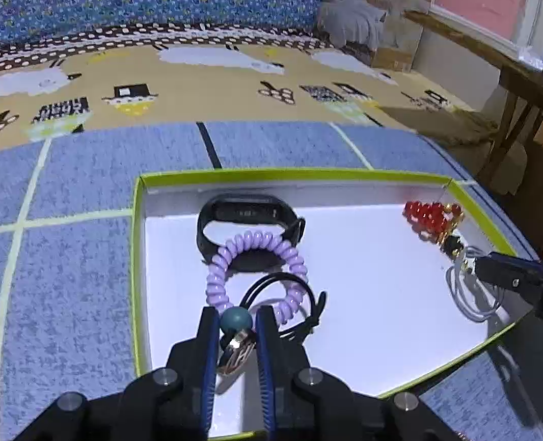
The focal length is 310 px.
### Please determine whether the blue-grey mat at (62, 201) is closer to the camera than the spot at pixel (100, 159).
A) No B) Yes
B)

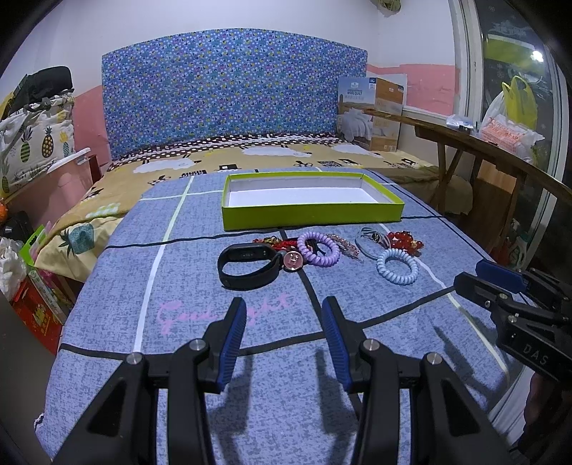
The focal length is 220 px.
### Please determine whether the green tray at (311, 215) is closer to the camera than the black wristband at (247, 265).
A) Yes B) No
B)

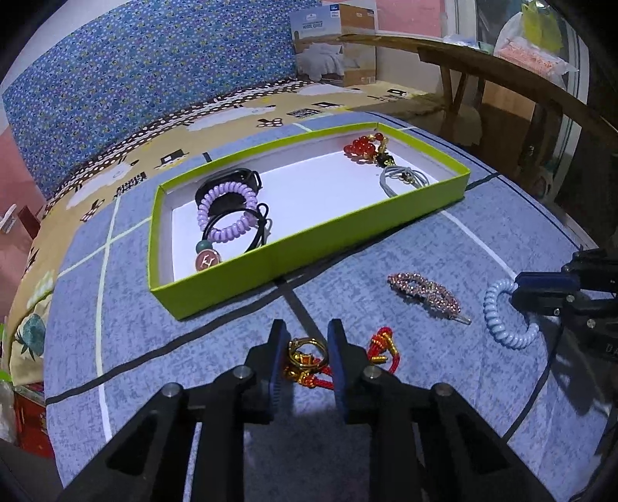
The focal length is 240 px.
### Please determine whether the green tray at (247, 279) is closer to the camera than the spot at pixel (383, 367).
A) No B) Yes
A)

